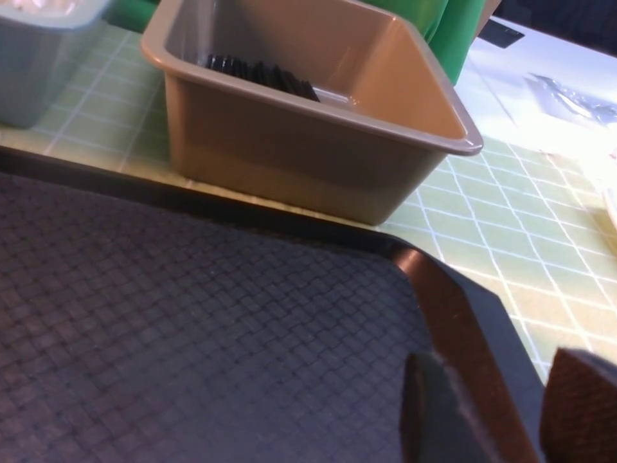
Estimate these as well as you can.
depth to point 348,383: 28.1 cm
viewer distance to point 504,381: 28.4 cm
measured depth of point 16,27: 30.1 cm
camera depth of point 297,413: 25.7 cm
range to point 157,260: 30.8 cm
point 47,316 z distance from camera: 25.4 cm
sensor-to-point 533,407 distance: 27.6 cm
